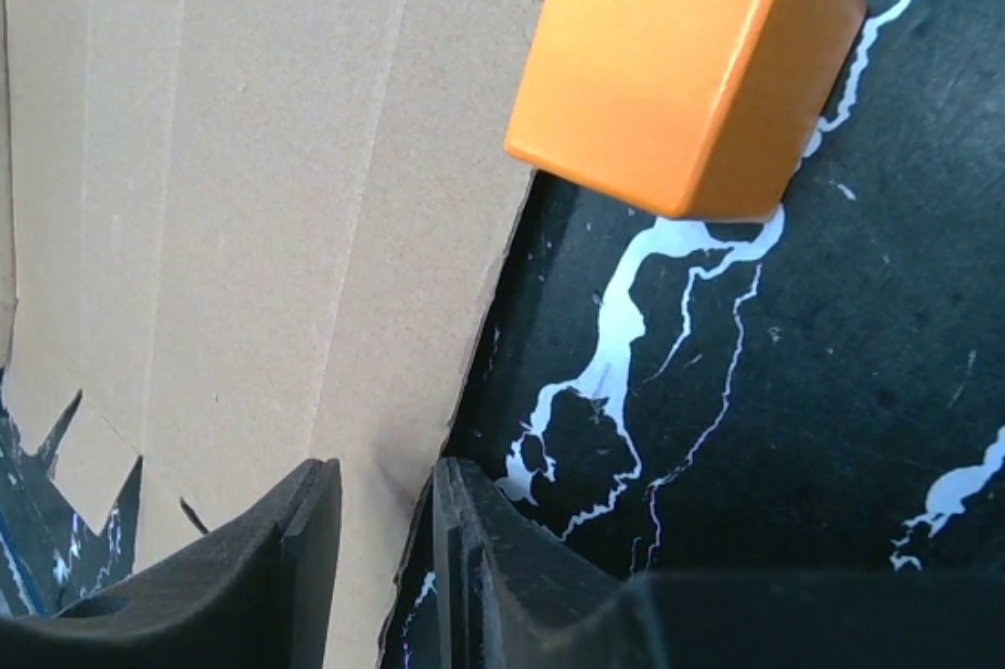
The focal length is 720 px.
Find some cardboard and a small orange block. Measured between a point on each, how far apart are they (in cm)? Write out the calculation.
Cardboard: pixel (271, 192), depth ≈ 18.7 cm
Small orange block: pixel (686, 63), depth ≈ 7.8 cm
Offset across the image ≈ 7.0 cm
Depth offset = 18.7 − 7.8 = 10.9 cm
Straight-line distance = √(offset across the image² + depth offset²) = √(7.0² + 10.9²) = 13.0 cm
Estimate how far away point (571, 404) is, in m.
0.131
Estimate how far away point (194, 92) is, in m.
0.205
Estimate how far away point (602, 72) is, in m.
0.085
